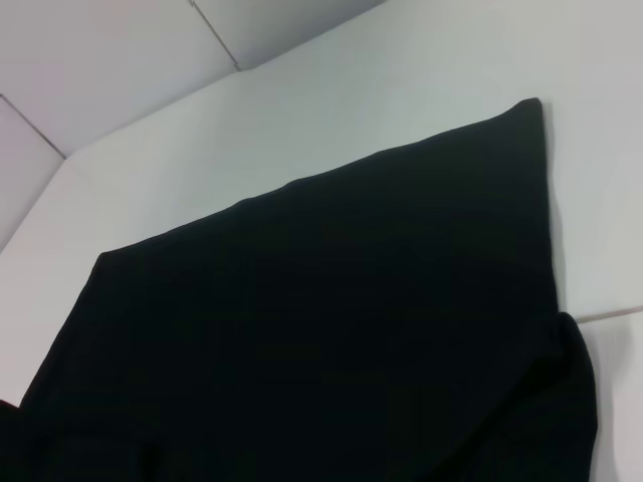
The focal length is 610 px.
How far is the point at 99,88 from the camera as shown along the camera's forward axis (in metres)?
0.963

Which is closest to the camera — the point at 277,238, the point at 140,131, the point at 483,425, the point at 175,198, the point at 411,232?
the point at 483,425

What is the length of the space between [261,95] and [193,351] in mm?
415

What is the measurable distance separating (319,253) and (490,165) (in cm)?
15.4

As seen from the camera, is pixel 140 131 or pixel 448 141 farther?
pixel 140 131

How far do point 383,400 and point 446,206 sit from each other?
16.4cm

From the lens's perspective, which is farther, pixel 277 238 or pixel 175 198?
pixel 175 198

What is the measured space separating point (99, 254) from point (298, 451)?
17.94 inches

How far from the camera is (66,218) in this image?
0.889 meters

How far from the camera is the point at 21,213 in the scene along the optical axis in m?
0.989

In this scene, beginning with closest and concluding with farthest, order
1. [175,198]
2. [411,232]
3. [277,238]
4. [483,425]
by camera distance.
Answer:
[483,425] → [411,232] → [277,238] → [175,198]

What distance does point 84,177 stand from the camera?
96.8 cm

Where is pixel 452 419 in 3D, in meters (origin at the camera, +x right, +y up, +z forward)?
(0.070, -0.098, 0.340)

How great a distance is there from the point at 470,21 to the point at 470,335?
0.403 meters

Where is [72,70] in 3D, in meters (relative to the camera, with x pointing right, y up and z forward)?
(-0.390, 0.264, 0.942)

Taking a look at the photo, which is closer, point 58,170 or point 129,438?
point 129,438

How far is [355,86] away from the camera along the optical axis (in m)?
0.686

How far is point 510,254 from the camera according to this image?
0.400 meters

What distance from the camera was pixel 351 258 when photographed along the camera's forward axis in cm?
48.3

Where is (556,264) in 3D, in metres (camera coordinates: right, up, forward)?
(0.141, -0.013, 0.378)

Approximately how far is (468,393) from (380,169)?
25.2 centimetres

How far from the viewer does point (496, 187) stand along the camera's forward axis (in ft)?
1.471

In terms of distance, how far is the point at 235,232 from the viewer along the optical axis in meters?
0.605
